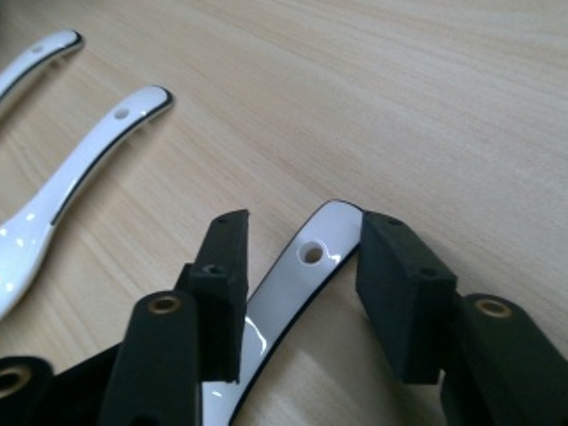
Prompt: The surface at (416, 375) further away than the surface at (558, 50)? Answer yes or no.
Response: no

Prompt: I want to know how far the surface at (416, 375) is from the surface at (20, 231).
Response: 14.7 centimetres

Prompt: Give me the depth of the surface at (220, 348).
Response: 7.3 centimetres

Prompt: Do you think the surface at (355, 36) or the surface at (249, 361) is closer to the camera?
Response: the surface at (249, 361)

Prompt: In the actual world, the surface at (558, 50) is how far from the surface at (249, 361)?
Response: 12.5 centimetres

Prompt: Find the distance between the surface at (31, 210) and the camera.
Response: 14.5 centimetres

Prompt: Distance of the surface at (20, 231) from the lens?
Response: 14.3 centimetres

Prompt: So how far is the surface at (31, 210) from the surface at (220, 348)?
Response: 11.6 centimetres

